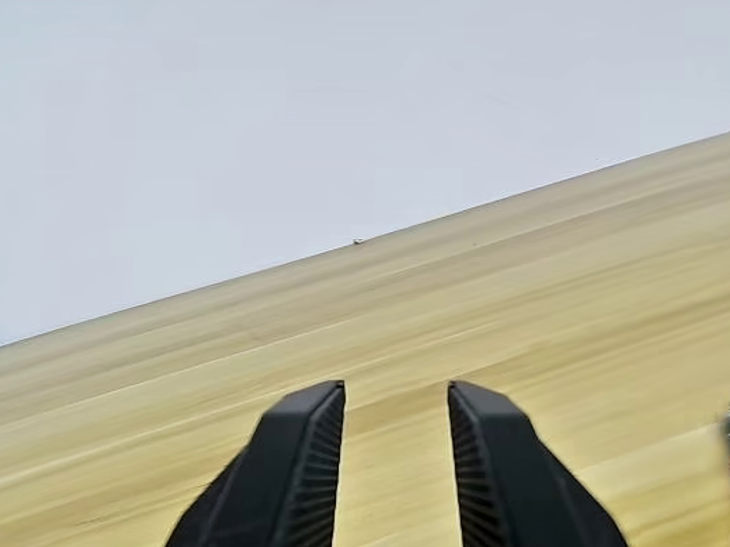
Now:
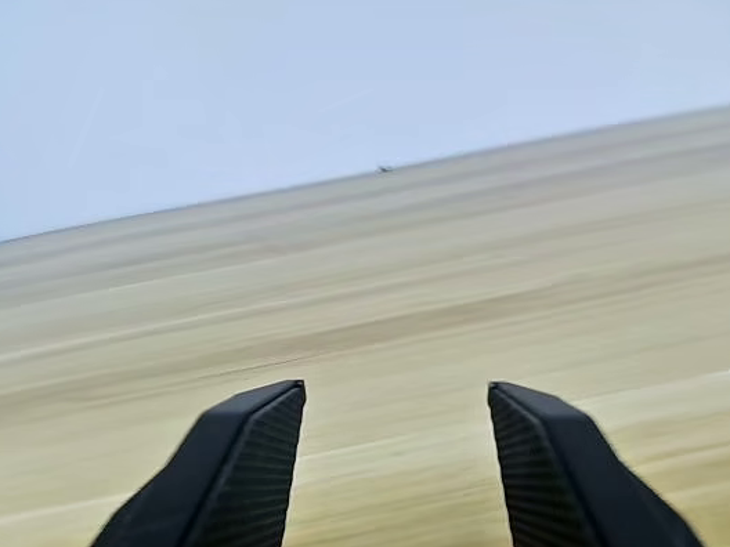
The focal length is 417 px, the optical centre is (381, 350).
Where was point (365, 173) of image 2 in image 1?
[339, 248]
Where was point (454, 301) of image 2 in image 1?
[427, 382]
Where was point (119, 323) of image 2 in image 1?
[112, 434]
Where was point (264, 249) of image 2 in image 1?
[248, 338]
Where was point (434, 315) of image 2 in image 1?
[410, 399]
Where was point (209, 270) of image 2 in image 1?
[196, 366]
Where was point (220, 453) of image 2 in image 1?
on the gripper
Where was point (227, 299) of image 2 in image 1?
[215, 397]
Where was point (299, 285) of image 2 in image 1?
[282, 376]
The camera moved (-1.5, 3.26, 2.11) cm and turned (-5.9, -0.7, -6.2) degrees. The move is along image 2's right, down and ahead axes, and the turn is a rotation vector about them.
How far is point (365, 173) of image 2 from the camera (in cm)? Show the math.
In image 1: (339, 248)
Lens distortion: small
Without the rotation = (339, 248) rotated by (5.9, 0.7, 6.2) degrees = (357, 198)
Disparity in y = 198 - 173 = 25 px
Pixels from centre = 198 - 350 = -152 px
Depth = (focal length · move down - pixels from centre · move ahead) / disparity = (417 · 3.26 - (-152) · 2.11) / 25 = (1359.42 - (-320.72)) / 25 = 1680.14 / 25 = 67.2 cm
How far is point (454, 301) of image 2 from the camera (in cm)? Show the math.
In image 1: (427, 382)
Lens distortion: small
Without the rotation = (427, 382) rotated by (5.9, 0.7, 6.2) degrees = (431, 344)
Disparity in y = 344 - 301 = 43 px
Pixels from centre = 344 - 350 = -6 px
Depth = (focal length · move down - pixels from centre · move ahead) / disparity = (417 · 3.26 - (-6) · 2.11) / 43 = (1359.42 - (-12.66)) / 43 = 1372.08 / 43 = 31.9 cm
